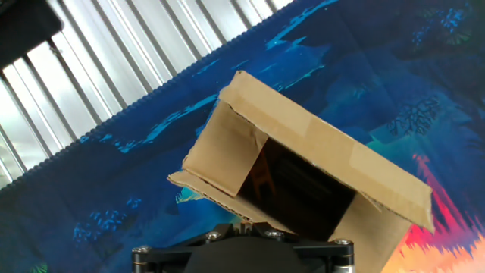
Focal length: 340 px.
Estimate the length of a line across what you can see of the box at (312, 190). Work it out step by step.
Actual span ≈ 20.6 cm
Opposite edges: (206, 125), (398, 243)
Span in the image = √((398 − 206)² + (243 − 125)²) = 225 px
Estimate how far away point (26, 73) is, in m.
0.464
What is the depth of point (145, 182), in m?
0.454
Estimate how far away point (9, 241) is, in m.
0.453
